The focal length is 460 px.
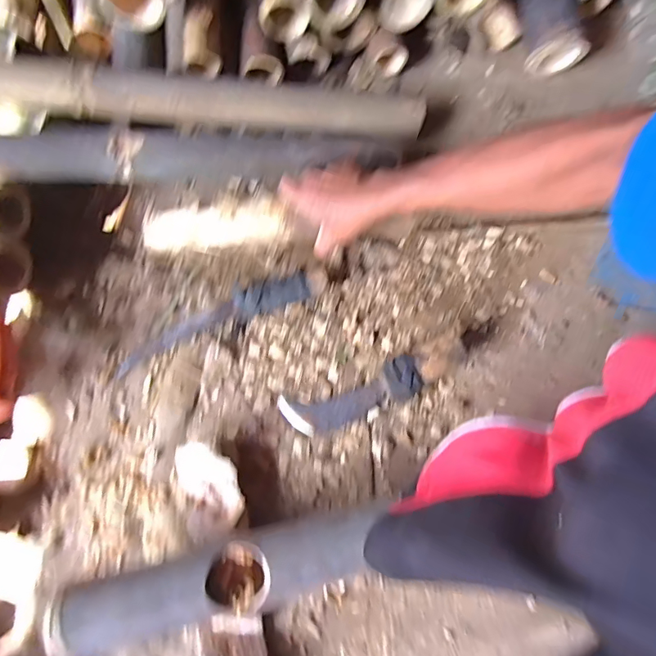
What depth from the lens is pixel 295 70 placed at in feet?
2.235

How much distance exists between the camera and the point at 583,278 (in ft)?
2.005

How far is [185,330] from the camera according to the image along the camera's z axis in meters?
0.602

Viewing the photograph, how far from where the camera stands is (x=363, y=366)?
610 mm

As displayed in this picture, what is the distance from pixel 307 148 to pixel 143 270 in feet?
0.892

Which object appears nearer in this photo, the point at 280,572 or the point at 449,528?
the point at 449,528

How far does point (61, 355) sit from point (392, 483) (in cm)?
45.0

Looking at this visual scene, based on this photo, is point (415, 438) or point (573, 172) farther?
point (415, 438)

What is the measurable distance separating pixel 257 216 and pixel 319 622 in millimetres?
503

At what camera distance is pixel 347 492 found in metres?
0.572

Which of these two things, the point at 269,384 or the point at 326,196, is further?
the point at 269,384

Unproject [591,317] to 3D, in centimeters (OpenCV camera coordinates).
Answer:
(35.1, -1.4, 61.1)

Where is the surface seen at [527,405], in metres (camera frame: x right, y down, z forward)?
(0.260, 0.100, 0.597)

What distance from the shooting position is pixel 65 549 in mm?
552

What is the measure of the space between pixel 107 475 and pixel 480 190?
21.39 inches

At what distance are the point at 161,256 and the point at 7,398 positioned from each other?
0.802ft

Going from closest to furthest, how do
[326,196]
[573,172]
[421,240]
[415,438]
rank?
[573,172]
[326,196]
[415,438]
[421,240]

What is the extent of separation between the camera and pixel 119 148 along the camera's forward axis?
0.565m

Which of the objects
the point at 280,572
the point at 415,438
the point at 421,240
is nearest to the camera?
the point at 280,572

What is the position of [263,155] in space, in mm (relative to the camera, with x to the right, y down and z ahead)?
(-83, -222, 593)

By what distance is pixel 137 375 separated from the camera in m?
0.606

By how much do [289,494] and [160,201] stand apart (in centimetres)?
44.6

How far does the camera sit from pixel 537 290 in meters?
0.622
